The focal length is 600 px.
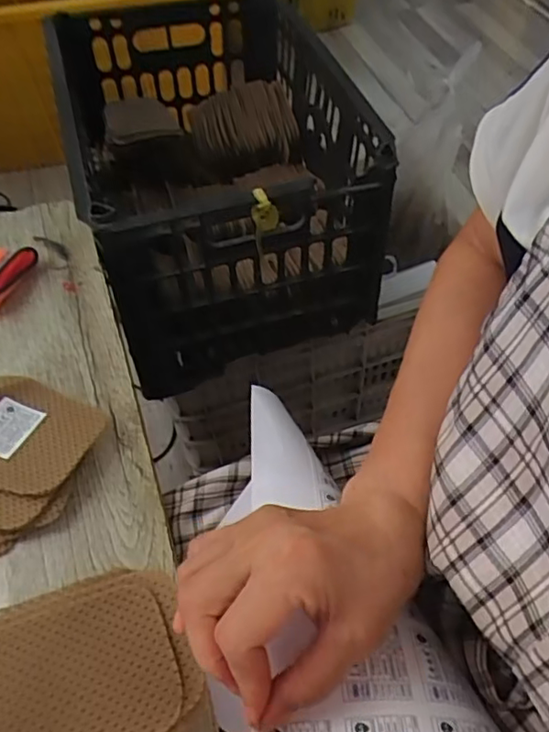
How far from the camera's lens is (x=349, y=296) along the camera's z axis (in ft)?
2.460

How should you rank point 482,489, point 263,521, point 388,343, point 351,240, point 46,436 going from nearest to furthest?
1. point 482,489
2. point 263,521
3. point 46,436
4. point 351,240
5. point 388,343

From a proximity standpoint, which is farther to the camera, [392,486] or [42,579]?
[42,579]

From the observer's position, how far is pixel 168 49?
95.2 cm

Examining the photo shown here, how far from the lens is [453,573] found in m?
0.262

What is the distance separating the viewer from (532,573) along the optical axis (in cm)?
23.4

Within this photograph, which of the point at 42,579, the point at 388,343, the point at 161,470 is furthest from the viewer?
the point at 161,470

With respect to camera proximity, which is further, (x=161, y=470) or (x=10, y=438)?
(x=161, y=470)

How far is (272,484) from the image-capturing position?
381mm

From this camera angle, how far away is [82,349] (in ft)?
1.686

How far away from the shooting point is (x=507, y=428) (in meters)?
0.252

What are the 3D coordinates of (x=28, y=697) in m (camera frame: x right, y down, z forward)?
(-0.132, 0.178, 0.318)

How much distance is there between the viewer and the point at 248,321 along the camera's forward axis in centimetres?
72.5

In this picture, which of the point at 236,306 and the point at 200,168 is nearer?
the point at 236,306

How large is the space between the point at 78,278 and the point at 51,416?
0.160 m

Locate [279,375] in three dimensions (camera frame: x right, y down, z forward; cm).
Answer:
(0.8, 1.4, 88.8)

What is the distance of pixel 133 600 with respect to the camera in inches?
13.57

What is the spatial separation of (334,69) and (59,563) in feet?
2.154

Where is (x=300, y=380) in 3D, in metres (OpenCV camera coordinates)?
(0.039, 0.023, 0.906)

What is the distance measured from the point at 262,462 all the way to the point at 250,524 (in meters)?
0.101

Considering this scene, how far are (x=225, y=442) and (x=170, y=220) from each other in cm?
50.0

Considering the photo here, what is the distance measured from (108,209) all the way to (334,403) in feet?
1.806

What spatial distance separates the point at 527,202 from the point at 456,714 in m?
0.238
